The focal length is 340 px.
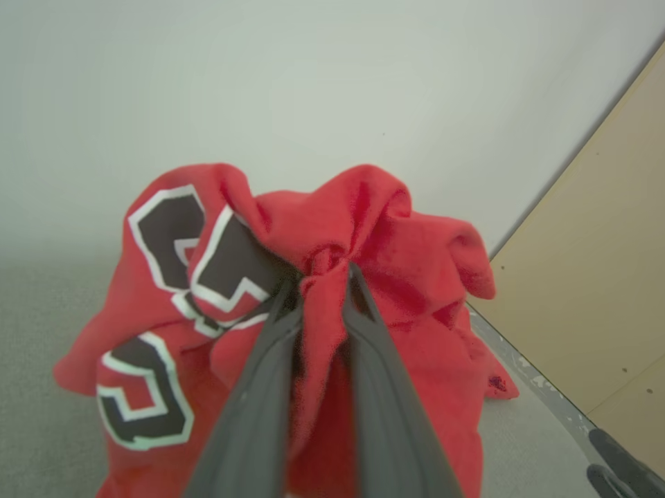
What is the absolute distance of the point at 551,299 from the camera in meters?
1.043

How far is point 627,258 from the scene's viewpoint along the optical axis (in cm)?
90.2

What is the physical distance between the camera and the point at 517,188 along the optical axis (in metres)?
1.131

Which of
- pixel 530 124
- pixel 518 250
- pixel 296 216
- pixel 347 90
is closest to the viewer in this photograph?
pixel 296 216

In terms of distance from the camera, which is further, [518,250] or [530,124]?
[518,250]

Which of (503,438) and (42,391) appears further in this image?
(503,438)

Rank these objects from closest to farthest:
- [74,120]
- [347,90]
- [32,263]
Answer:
[74,120]
[32,263]
[347,90]

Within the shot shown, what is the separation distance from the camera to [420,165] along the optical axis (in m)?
0.805

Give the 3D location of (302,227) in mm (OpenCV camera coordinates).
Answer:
(-9, -6, 97)

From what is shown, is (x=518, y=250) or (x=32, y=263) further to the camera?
(x=518, y=250)

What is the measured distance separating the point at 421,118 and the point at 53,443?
0.751 meters

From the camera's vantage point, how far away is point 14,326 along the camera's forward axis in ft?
0.902

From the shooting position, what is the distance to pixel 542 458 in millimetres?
430

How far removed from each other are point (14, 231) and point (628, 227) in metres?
1.287

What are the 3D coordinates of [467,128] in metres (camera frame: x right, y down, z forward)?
(0.323, -0.287, 0.824)

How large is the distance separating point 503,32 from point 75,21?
2.449 ft

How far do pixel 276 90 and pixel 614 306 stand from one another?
40.68 inches

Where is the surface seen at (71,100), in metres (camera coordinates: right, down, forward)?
(-0.294, -0.169, 0.364)

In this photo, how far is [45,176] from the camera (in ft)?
1.263

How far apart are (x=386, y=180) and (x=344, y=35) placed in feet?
1.678

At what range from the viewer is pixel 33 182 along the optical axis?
14.97 inches

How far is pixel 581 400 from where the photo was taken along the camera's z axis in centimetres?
95.7

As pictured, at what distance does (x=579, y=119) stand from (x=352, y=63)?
2.744 feet
